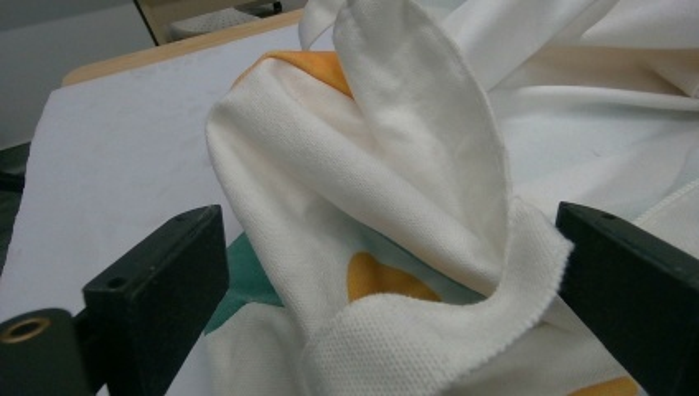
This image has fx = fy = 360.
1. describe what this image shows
A gripper's two black fingers are positioned on either side of a rumpled white cloth with orange and green patches, lying on a pale table with a wood-coloured edge.
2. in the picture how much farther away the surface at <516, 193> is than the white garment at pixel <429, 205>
Behind the white garment at pixel <429, 205>, at a greater camera distance, sits the surface at <516, 193>, by 3.2in.
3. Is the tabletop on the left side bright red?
No, the tabletop on the left is white or pale grey, with a light wood edge.
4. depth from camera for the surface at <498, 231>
The surface at <498, 231> sits 4.5in from the camera.
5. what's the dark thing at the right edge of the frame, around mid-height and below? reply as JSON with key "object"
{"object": "black gripper finger"}
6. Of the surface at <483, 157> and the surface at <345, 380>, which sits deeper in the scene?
Seen from the camera, of the surface at <483, 157> and the surface at <345, 380> the further one is the surface at <483, 157>.
